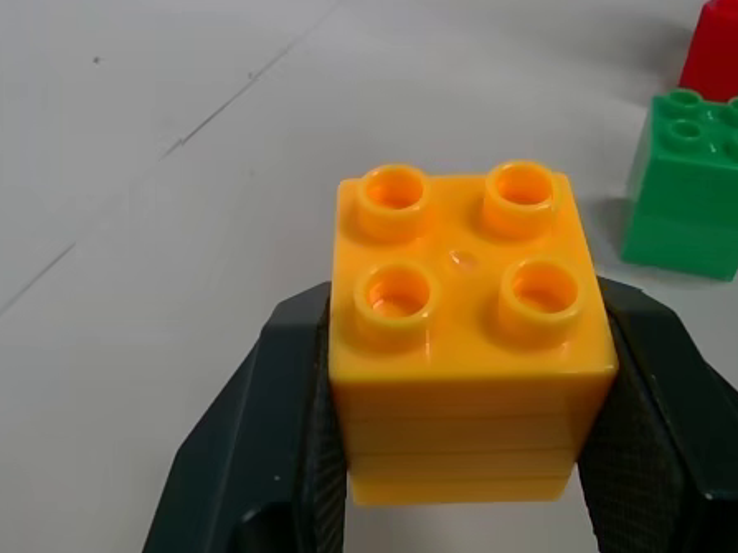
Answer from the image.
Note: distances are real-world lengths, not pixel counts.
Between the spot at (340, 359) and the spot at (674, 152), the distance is 4.8 inches.
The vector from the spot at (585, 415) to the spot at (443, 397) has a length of 0.7 inches.
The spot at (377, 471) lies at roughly 3.4 inches from the camera.
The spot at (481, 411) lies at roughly 3.0 inches from the camera.
